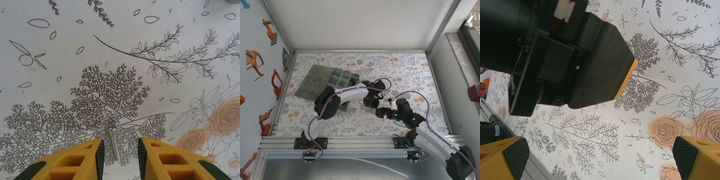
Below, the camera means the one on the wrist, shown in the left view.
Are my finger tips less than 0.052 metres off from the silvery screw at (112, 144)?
Yes
